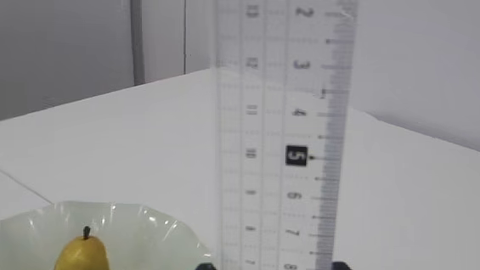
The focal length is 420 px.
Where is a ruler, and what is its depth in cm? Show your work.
Location: (285, 195)
Endpoints: (220, 203), (336, 203)
Size in pixels = 336 - 220 = 116 px
Real size ≈ 2.9 cm
Depth = focal length × real size / size in pixels = 420 × 2.9 / 116 = 10.5 cm
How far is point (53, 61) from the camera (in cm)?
101.0
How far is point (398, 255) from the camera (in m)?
0.470
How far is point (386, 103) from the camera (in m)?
0.854
